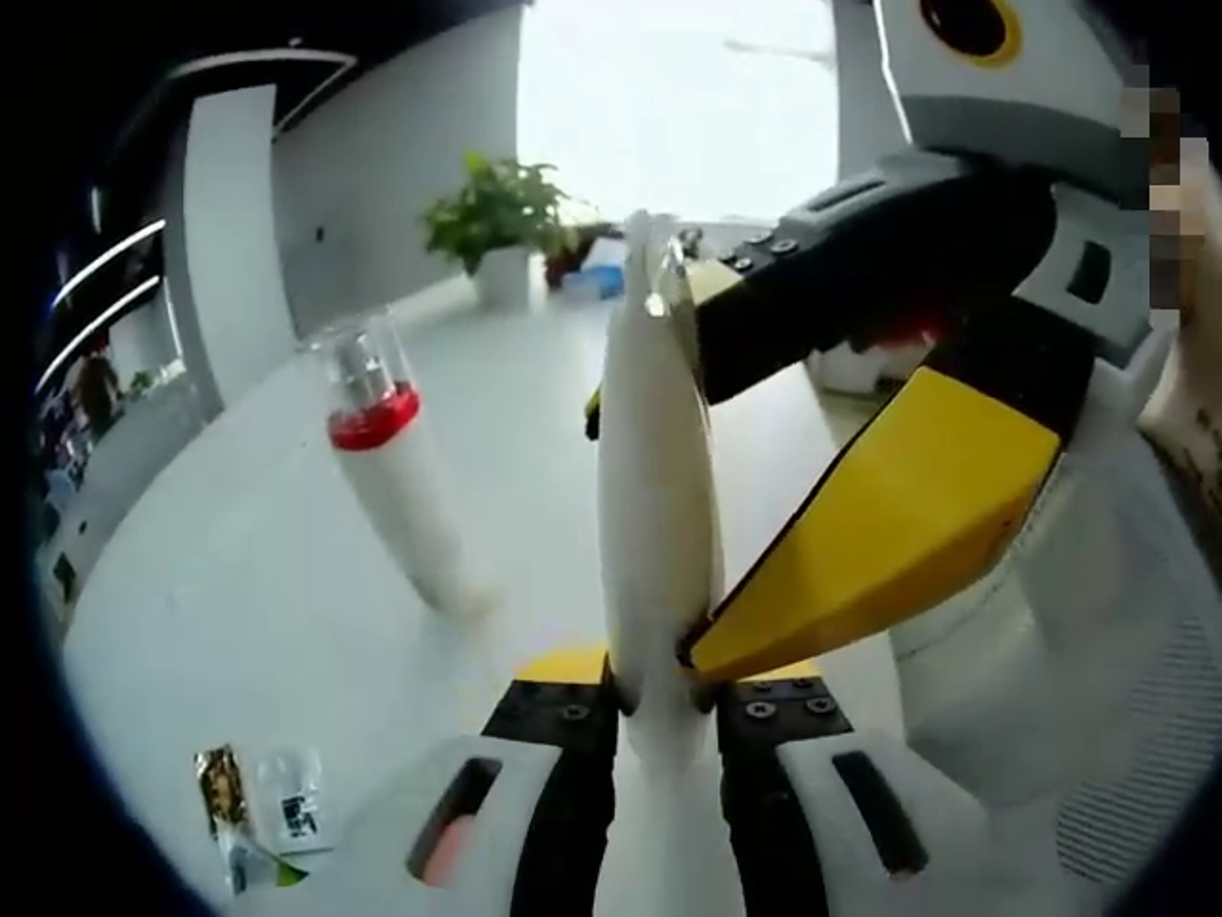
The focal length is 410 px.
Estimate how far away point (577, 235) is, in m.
0.821
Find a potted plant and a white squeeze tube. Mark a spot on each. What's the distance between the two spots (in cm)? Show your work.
Potted plant: pixel (499, 224), depth ≈ 67.2 cm
White squeeze tube: pixel (659, 543), depth ≈ 6.9 cm
Difference across the image ≈ 59.5 cm
Depth difference = 67.2 - 6.9 = 60.3 cm
Total distance = √(difference across the image² + depth difference²) = √(59.5² + 60.3²) = 84.7 cm
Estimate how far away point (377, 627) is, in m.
0.191
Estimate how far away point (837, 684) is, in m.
0.165
